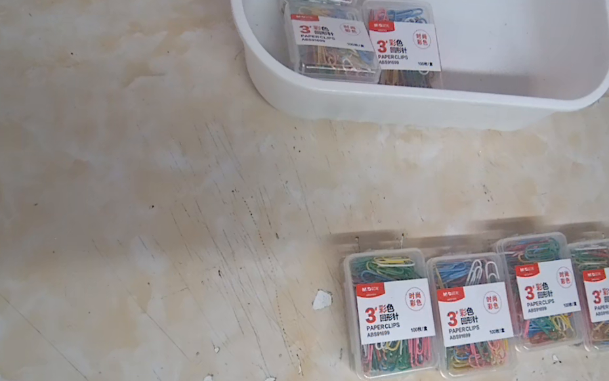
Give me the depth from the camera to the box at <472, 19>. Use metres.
0.341

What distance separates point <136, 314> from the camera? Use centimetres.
25.0

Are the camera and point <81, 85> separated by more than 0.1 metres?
Yes

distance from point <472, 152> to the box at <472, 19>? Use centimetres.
9.8

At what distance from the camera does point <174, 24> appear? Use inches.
11.8

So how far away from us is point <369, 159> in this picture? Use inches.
11.8

